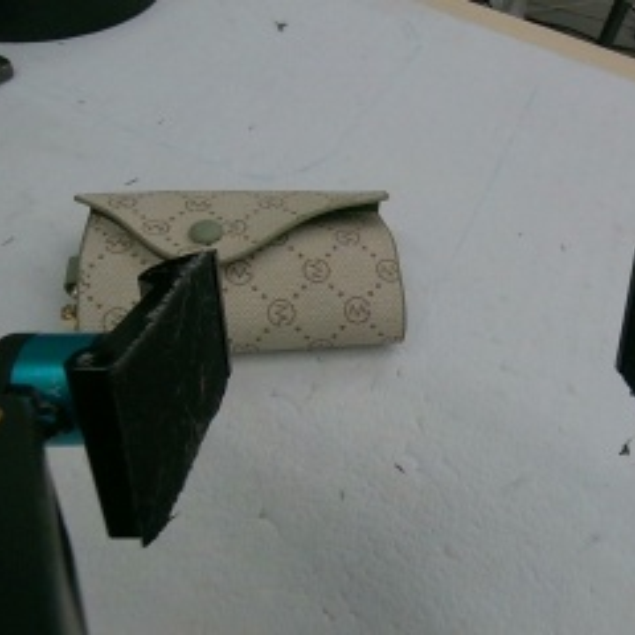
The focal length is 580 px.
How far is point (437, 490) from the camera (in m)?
0.172
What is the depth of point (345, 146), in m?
0.265
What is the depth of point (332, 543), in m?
0.159
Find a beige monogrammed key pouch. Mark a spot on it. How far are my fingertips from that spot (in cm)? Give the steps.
Where the fingertips would meet: at (423, 350), depth: about 11.2 cm
Beige monogrammed key pouch: at (310, 271), depth: about 18.5 cm
Forward = object depth - fingertip depth = 18.5 - 11.2 = 7.3 cm
Right of the fingertips: about -3.0 cm
Down from the fingertips: about -2.1 cm
Straight-line distance = sqrt(forward^2 + right^2 + down^2) = sqrt(7.3^2 + (-3.0)^2 + (-2.1)^2) = 8.2 cm
